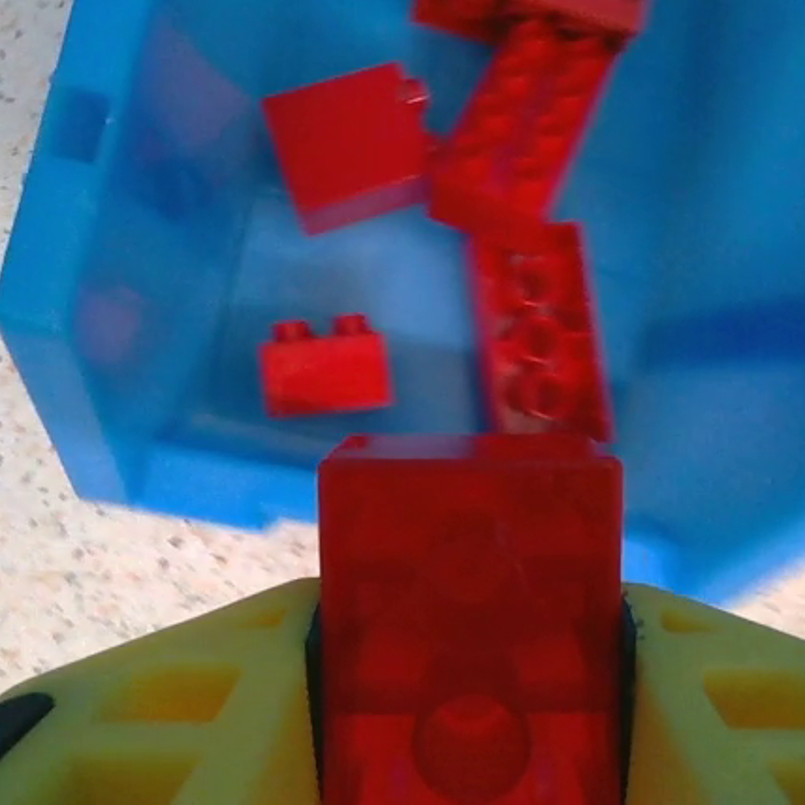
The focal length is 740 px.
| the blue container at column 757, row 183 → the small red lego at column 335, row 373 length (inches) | 5 |
